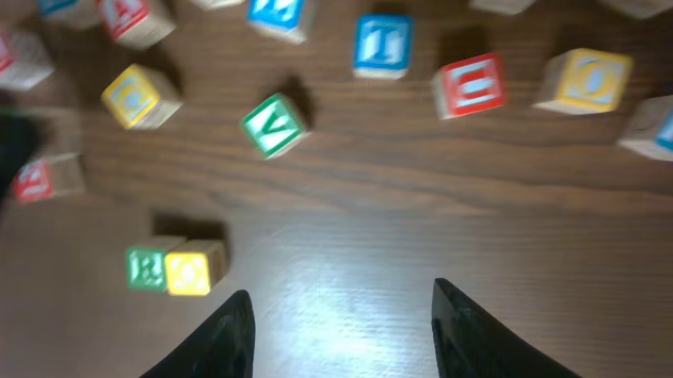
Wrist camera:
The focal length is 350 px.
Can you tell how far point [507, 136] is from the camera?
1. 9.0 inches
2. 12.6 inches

1.

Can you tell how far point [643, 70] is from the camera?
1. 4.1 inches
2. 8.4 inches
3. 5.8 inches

2.

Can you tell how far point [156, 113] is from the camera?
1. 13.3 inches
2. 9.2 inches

2.

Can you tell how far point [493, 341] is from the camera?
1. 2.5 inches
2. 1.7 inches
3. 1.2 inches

1.

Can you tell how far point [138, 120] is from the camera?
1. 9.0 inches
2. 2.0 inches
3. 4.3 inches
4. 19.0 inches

1.

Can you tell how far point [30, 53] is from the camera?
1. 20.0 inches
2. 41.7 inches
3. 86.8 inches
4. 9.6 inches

4.

